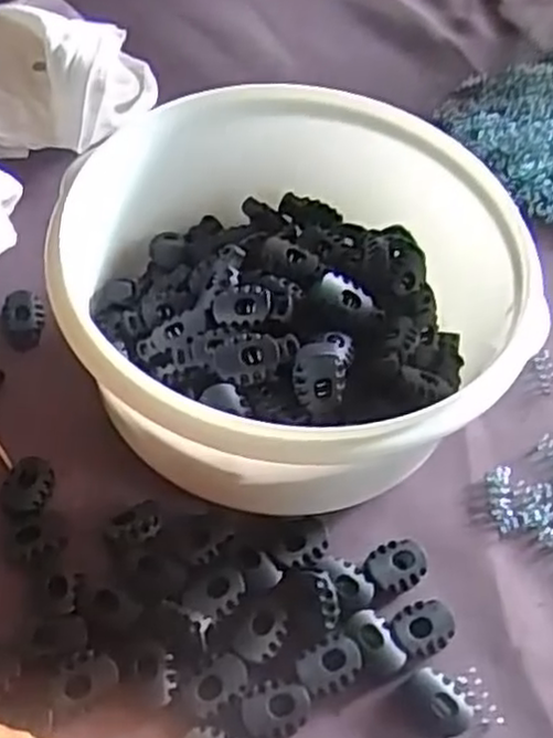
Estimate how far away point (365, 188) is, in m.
0.256
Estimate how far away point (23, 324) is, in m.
0.322
